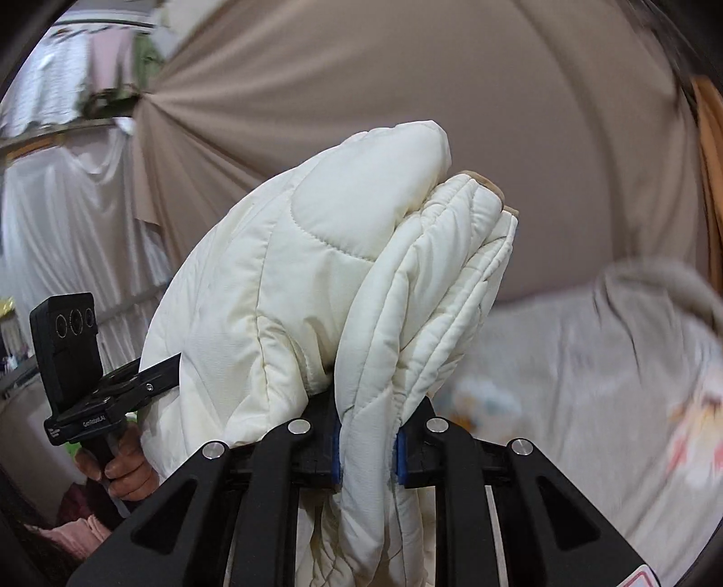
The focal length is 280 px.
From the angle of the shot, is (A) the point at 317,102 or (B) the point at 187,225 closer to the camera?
(A) the point at 317,102

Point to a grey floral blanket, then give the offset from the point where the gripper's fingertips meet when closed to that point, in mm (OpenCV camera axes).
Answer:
[588,361], offset (388, 63, 226)

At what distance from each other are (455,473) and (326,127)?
611 millimetres

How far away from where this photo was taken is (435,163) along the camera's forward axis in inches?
3.86

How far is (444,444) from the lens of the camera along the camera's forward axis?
0.221 ft

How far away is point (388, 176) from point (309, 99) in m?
0.556

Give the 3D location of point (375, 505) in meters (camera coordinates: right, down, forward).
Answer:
(0.004, 0.059, 0.067)

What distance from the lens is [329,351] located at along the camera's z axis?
3.52 inches

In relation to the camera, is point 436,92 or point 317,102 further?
point 317,102

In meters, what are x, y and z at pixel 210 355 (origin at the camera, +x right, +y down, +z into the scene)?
(-0.057, 0.020, 0.095)

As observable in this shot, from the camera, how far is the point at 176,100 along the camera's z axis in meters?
0.550

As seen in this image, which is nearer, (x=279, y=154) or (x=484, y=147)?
(x=484, y=147)

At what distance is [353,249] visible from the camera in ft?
0.287

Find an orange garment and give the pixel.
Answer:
[710,181]

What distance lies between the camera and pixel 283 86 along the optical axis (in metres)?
0.470

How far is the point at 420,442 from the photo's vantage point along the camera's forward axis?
0.240ft

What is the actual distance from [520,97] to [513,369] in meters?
0.516

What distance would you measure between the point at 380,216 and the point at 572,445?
409mm

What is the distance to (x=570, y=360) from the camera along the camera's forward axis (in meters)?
0.385
